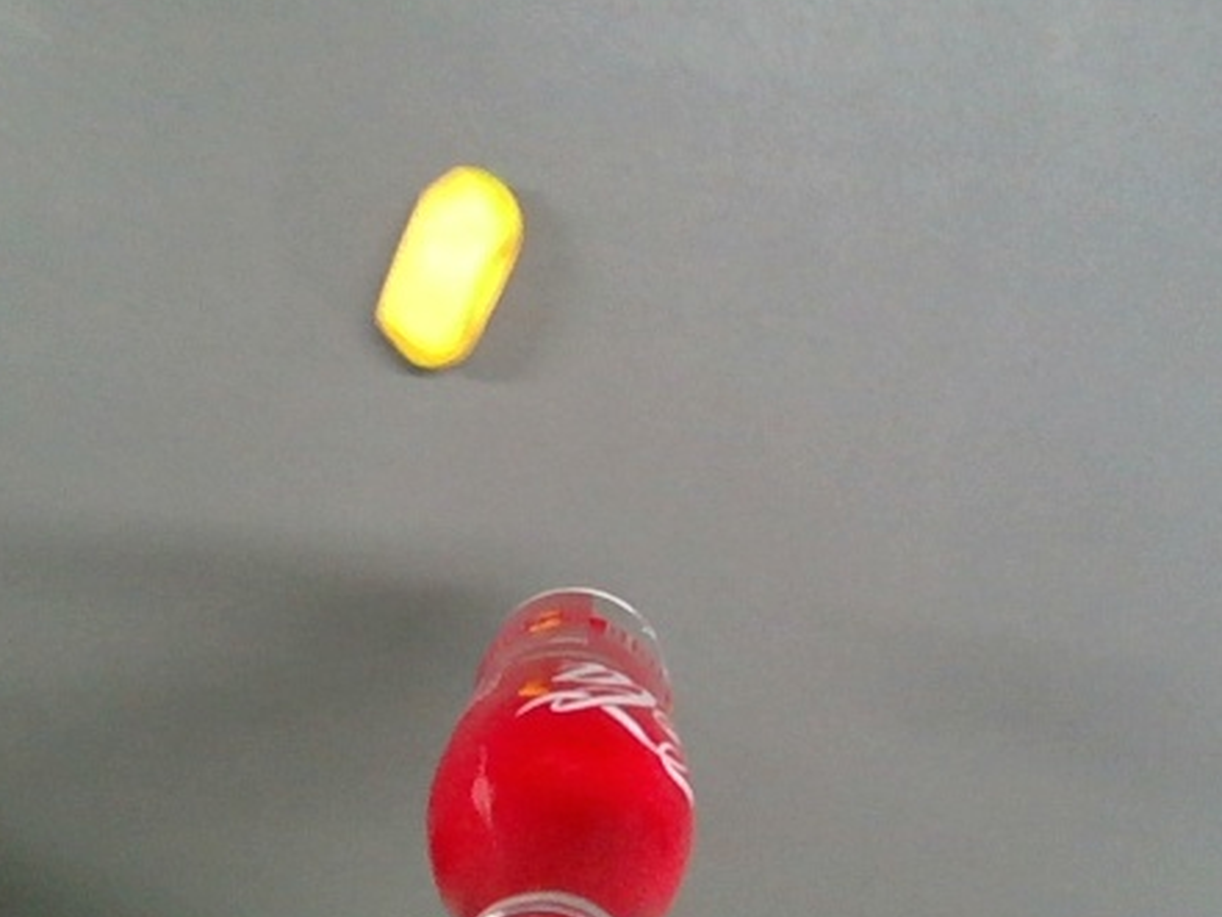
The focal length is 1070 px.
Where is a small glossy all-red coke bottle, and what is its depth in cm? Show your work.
Position in the image: (563, 807)
Opposite edges: (436, 874), (683, 874)
Apparent span = 683 − 436 = 247 px
Physical span ≈ 4.3 cm
Distance from the camera = focal length × physical span / apparent span = 1070 × 4.3 / 247 = 18.6 cm
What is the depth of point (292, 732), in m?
0.543
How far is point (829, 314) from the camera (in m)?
0.485
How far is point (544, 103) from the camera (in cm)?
45.1
